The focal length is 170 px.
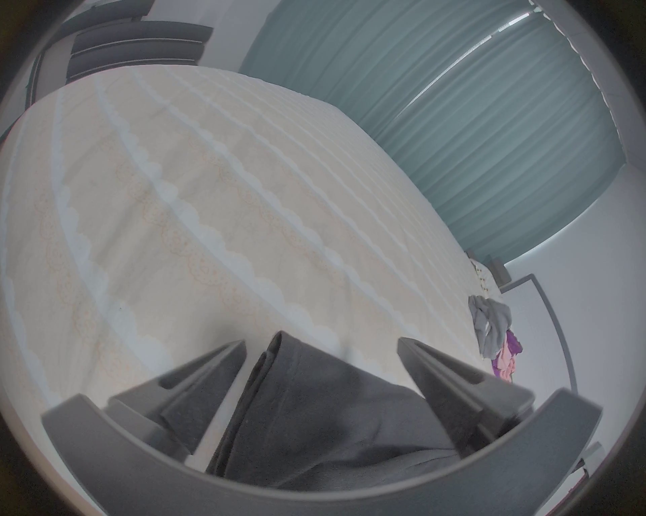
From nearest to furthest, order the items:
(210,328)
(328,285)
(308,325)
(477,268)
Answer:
(210,328) < (308,325) < (328,285) < (477,268)

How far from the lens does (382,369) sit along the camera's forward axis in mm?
143

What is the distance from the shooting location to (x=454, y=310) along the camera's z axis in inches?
13.39

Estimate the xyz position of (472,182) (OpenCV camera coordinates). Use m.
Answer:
(1.197, -0.608, 1.056)

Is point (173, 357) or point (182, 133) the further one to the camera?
point (182, 133)

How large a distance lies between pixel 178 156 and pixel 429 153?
1.55 m

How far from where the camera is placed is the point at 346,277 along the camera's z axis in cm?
17.4

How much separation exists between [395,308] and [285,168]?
0.723ft

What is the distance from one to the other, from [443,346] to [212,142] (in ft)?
1.41

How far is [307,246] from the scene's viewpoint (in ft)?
0.53

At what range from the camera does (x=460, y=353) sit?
0.27 meters

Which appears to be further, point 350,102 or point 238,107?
point 350,102

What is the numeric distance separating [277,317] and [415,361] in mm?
88

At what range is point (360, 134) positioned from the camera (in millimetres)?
744

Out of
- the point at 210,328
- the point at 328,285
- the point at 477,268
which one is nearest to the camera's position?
the point at 210,328

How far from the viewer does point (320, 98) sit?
1150 mm

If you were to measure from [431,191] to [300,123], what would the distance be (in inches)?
53.82

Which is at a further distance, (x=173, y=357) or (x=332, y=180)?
(x=332, y=180)

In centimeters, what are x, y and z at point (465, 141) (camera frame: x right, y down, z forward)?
(107.0, -87.2, 91.2)

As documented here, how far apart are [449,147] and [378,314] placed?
1519 mm

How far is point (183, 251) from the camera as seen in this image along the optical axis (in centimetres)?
9.5

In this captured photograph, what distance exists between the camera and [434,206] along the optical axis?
132.6 cm

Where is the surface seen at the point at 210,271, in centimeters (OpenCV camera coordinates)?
(-7.3, 0.8, 10.1)
